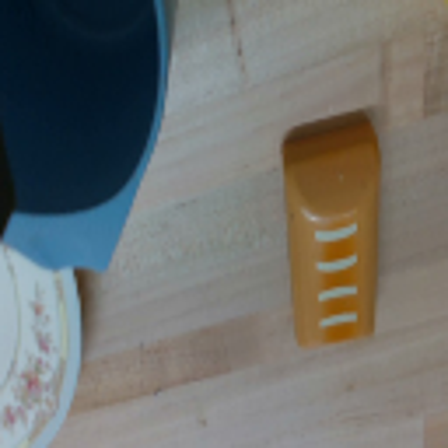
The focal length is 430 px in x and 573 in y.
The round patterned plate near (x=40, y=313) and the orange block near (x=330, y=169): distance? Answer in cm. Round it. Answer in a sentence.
The actual distance between the round patterned plate near (x=40, y=313) and the orange block near (x=330, y=169) is close to 17 cm.
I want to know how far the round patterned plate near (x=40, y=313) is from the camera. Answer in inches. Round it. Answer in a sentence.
The round patterned plate near (x=40, y=313) is at a depth of 10 in.
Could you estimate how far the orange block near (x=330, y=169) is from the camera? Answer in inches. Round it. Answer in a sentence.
From where the picture was taken, the orange block near (x=330, y=169) is about 8 in away.
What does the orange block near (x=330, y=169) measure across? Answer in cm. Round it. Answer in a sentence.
To fit around the orange block near (x=330, y=169), the fingers should spread 4 cm.
